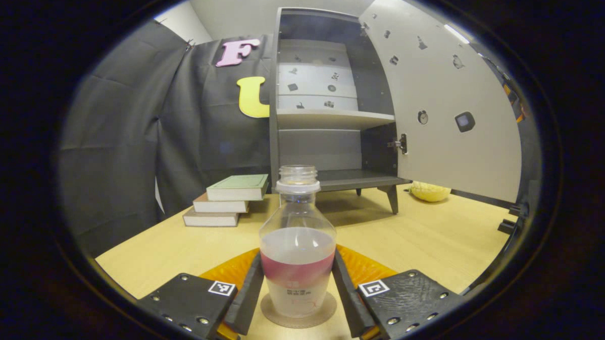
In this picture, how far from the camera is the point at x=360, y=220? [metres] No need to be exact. 0.44 metres.
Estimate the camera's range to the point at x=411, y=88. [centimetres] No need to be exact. 31 centimetres.
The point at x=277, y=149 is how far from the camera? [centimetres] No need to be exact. 38 centimetres.
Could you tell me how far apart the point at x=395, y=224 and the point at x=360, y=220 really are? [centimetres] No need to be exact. 11 centimetres.
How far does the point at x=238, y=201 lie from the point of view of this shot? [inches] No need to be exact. 17 inches.
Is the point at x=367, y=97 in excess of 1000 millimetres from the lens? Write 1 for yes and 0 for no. 0
